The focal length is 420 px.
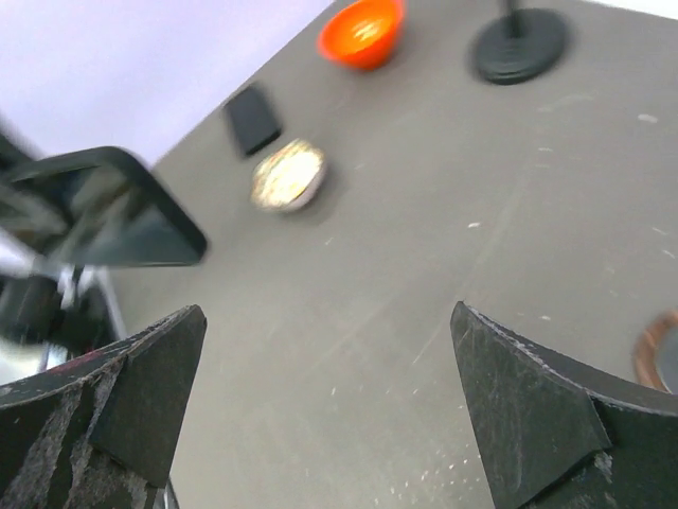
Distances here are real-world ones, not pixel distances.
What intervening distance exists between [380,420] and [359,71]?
18.80 inches

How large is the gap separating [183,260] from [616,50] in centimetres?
48.4

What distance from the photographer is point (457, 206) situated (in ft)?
1.41

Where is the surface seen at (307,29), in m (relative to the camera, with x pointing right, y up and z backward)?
(-0.055, 0.402, -0.724)

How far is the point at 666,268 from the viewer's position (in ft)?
1.05

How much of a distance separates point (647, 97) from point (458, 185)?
19.2 cm

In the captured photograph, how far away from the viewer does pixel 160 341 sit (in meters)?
0.11

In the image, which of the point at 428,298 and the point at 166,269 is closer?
the point at 428,298

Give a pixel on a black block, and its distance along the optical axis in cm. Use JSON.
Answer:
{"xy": [252, 119], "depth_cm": 64.5}

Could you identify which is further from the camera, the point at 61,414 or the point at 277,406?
the point at 277,406

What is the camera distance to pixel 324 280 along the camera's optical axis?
45.5cm

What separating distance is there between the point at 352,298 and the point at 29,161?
0.965ft

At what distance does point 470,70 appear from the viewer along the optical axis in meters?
0.51

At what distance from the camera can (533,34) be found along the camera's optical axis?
0.47 metres

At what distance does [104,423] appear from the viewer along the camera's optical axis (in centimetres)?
8.4

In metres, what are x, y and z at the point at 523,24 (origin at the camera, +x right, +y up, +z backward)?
(0.216, 0.272, -0.480)

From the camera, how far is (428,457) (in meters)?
0.33

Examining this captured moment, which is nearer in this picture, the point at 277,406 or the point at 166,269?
the point at 277,406
